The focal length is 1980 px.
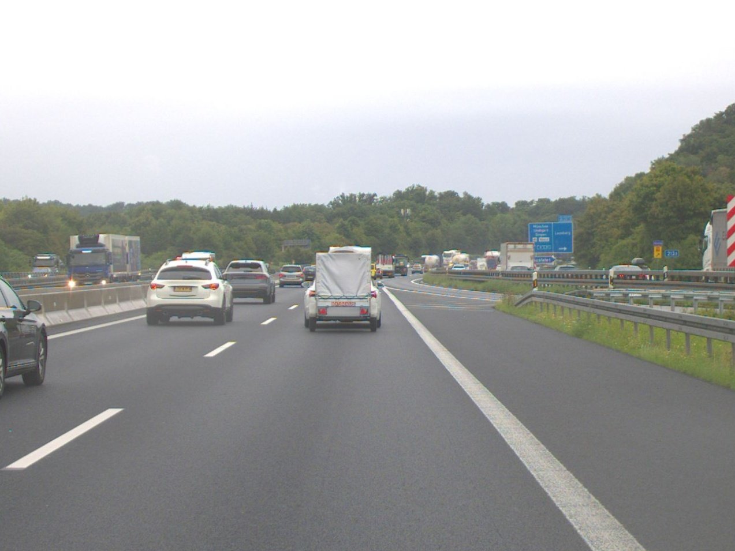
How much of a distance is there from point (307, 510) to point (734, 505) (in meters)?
2.73

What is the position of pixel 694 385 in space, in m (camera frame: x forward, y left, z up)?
(25.15, -4.15, -1.39)

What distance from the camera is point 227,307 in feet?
158

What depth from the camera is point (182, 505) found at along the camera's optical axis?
497 inches

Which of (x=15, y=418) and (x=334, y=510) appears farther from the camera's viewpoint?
(x=15, y=418)

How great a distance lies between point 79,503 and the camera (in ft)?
40.2

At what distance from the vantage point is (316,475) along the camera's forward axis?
1428cm

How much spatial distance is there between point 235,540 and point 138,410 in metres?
9.34

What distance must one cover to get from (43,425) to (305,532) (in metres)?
7.93

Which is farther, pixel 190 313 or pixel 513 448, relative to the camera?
pixel 190 313

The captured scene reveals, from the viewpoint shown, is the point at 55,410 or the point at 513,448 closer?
the point at 513,448

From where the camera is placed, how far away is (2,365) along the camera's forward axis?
20.9 metres

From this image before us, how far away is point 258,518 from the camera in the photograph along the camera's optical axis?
467 inches

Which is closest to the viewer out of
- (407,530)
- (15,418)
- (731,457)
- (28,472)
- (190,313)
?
(407,530)

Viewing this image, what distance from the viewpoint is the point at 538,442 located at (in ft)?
55.8

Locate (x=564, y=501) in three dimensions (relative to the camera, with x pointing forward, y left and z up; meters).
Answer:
(12.76, -1.27, -1.45)

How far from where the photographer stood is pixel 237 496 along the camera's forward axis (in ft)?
42.7

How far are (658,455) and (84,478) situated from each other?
471cm

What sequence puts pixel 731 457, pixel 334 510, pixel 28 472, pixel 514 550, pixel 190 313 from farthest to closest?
1. pixel 190 313
2. pixel 731 457
3. pixel 28 472
4. pixel 334 510
5. pixel 514 550

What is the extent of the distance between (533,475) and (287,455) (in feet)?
7.55

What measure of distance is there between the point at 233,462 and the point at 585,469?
269 centimetres

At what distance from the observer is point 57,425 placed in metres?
18.5

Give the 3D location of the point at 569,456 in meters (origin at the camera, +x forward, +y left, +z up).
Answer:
(15.85, -1.62, -1.44)
